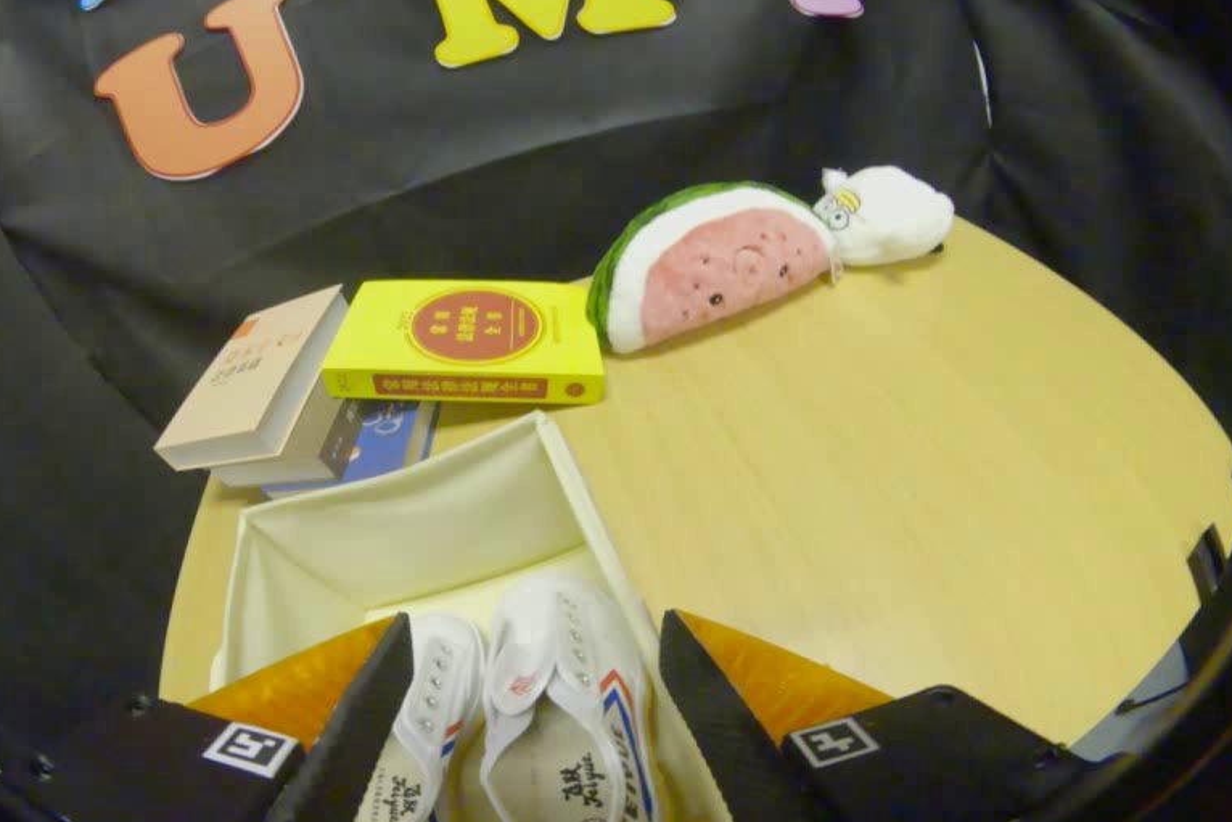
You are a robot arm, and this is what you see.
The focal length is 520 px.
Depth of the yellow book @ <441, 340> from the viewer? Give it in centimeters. 49.6 centimeters
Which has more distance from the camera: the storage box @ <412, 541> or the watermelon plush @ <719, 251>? the watermelon plush
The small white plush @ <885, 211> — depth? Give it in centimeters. 49.0 centimeters
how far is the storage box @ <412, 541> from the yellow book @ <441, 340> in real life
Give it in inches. 10.2 inches
